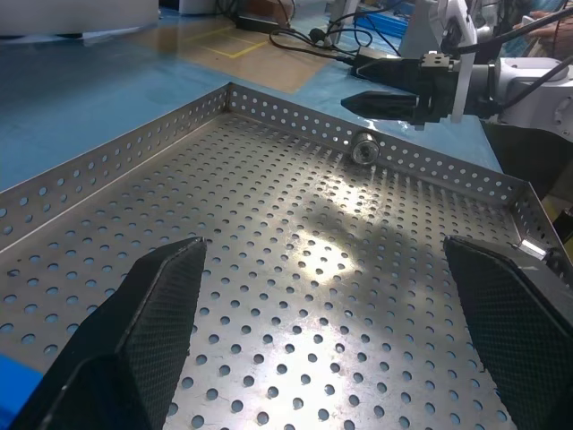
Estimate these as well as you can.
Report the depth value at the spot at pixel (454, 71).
32.3 cm

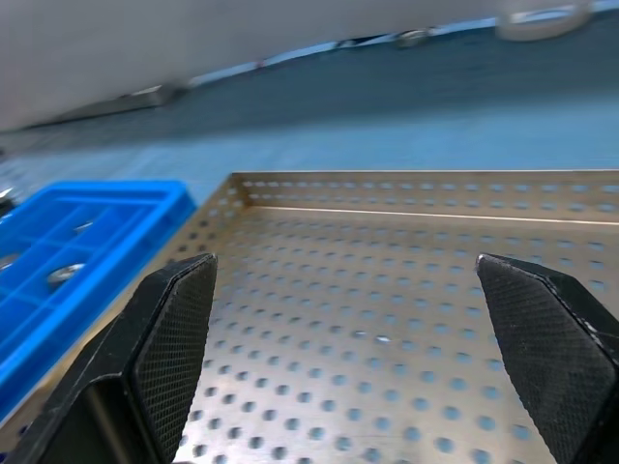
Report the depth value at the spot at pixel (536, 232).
22.8 cm

